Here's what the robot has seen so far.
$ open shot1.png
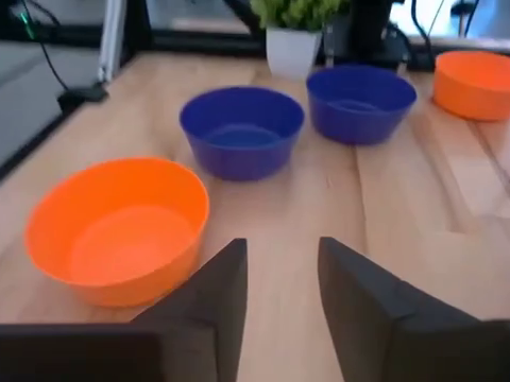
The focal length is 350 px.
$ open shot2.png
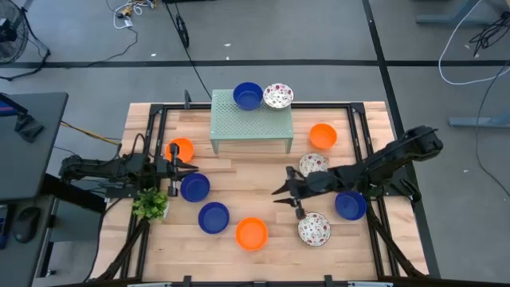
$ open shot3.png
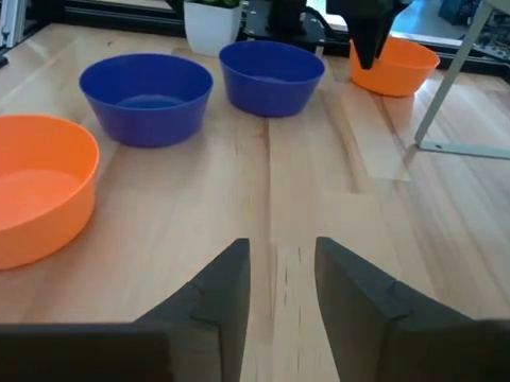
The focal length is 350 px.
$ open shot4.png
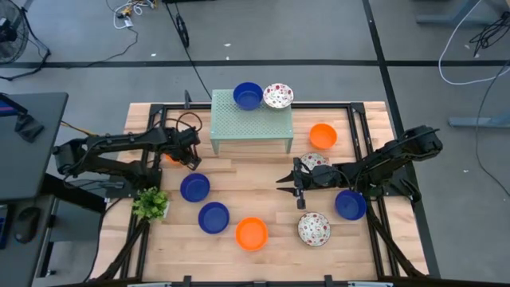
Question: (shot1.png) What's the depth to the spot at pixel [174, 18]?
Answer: About 605 mm.

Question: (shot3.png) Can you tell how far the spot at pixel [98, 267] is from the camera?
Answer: 216 mm from the camera.

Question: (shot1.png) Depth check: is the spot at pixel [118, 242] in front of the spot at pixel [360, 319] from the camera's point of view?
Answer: nope

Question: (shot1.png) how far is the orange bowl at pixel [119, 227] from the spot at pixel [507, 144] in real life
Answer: Just about 406 mm.

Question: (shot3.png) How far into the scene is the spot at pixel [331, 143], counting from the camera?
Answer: Roughly 354 mm.

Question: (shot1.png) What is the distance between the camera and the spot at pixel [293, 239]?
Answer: I'd estimate 273 mm.

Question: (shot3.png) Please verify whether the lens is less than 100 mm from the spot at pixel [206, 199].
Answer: nope

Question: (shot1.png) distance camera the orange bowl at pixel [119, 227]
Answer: About 274 mm from the camera.

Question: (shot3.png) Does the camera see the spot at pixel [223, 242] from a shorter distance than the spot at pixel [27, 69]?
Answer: yep

